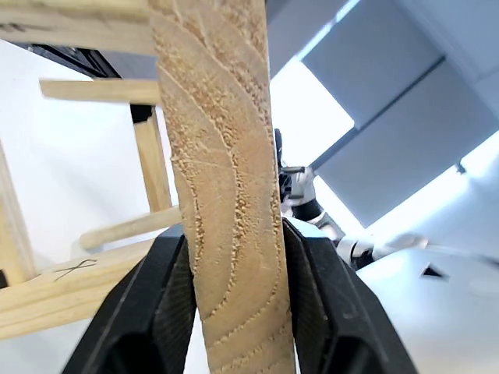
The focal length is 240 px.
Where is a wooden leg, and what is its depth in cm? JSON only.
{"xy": [210, 40], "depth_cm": 6.4}
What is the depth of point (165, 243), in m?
0.07
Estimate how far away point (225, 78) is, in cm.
6.6
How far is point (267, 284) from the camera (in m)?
0.07
